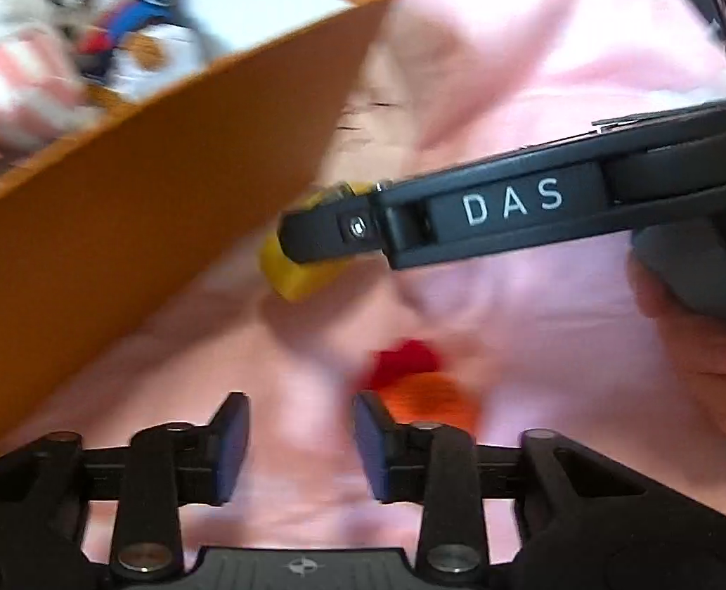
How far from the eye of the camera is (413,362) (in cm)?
18.9

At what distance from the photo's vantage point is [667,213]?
93 millimetres

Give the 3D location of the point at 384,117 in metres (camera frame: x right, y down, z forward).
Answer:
(0.014, -0.103, 0.294)

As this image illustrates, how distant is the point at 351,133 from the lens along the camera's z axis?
0.286 meters

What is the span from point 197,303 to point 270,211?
56mm

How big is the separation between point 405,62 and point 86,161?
225 mm

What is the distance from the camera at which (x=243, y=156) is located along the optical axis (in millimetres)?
179

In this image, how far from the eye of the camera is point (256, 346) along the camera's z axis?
201mm

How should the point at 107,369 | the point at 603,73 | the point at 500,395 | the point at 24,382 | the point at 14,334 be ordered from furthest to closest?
the point at 603,73 > the point at 500,395 > the point at 107,369 > the point at 24,382 > the point at 14,334

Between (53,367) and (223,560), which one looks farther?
(53,367)

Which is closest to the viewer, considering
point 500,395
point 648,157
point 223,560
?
point 223,560

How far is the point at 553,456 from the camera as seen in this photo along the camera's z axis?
0.089m

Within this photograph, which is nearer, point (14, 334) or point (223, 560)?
point (223, 560)

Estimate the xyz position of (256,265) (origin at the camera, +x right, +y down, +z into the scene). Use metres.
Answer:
(-0.046, -0.013, 0.222)

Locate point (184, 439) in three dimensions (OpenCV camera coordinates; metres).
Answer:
(-0.035, 0.029, 0.097)

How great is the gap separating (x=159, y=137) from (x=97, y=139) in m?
0.023

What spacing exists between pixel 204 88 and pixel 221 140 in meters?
0.028

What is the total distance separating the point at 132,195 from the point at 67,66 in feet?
0.379

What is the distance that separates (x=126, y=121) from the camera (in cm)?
11.6

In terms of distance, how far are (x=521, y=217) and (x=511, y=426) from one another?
0.117 meters

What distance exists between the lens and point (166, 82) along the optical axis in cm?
21.7

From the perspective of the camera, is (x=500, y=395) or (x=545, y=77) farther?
(x=545, y=77)

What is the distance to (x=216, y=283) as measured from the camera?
0.214 metres
